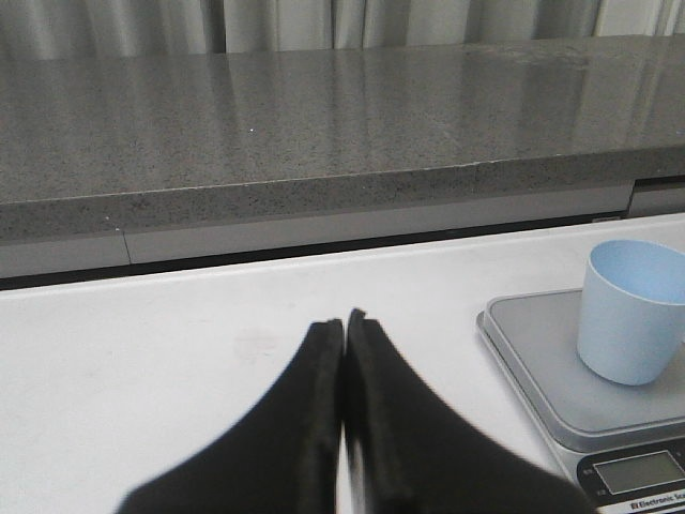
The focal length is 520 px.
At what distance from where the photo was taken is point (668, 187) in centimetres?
65.3

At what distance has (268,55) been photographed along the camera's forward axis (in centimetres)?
102.4

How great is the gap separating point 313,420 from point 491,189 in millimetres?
539

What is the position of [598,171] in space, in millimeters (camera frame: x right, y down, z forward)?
(291, -70, 602)

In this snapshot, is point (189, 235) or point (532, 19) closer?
point (189, 235)

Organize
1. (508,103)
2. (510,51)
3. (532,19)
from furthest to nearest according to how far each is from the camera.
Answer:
(532,19) → (510,51) → (508,103)

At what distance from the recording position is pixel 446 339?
46.8 centimetres

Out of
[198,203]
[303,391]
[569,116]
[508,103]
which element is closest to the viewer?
[303,391]

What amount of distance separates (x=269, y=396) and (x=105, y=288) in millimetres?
505

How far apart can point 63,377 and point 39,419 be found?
0.137 ft

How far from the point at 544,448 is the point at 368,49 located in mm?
881

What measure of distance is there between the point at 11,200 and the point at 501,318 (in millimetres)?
453

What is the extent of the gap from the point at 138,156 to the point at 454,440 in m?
0.57

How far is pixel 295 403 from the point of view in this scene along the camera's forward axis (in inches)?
3.23

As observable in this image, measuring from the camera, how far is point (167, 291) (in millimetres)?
529

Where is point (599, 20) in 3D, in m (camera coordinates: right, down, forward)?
(0.567, -0.469, 1.170)

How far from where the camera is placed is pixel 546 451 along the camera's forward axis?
14.48 inches

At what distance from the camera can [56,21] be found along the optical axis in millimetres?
968

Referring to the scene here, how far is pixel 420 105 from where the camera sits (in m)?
0.74

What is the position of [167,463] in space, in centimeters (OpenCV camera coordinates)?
(-12.1, 15.8, 36.4)

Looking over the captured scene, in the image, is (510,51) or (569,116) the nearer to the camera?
(569,116)

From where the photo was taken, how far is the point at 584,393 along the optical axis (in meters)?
0.37

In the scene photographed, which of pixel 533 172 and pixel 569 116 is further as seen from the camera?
pixel 569 116
